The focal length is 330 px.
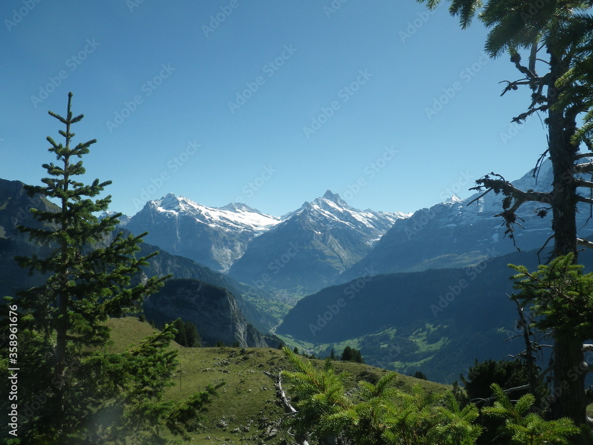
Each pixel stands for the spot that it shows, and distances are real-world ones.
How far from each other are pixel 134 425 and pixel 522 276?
43.4 feet

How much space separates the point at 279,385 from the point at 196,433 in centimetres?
2901

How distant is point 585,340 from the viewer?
505 centimetres

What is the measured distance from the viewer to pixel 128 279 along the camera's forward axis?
13.2m

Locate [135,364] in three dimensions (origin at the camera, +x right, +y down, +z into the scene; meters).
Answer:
(-5.92, 5.20, 11.95)

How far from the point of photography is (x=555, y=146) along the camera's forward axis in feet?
27.0

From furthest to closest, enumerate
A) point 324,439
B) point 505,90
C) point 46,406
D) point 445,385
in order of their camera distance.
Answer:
point 445,385 > point 46,406 > point 505,90 > point 324,439

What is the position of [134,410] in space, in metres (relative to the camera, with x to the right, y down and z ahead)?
(-5.89, 6.84, 11.85)

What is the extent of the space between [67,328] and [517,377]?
1955cm

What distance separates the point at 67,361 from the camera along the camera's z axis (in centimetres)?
1261

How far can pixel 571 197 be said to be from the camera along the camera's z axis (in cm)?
803

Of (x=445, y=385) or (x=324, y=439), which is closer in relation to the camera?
(x=324, y=439)

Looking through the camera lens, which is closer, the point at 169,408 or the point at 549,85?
the point at 549,85

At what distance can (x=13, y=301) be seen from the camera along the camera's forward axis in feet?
38.4

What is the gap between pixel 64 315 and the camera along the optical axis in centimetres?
1202

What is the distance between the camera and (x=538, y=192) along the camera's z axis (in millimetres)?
9133

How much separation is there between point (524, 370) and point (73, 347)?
57.0 ft

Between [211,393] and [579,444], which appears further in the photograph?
[211,393]

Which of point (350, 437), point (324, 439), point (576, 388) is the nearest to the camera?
point (350, 437)

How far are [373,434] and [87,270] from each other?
13.6 metres

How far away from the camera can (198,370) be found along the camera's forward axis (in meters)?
45.0

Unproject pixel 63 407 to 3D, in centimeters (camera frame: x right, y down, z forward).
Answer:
(-823, 652, 1148)

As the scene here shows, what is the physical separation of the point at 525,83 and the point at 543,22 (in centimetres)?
278
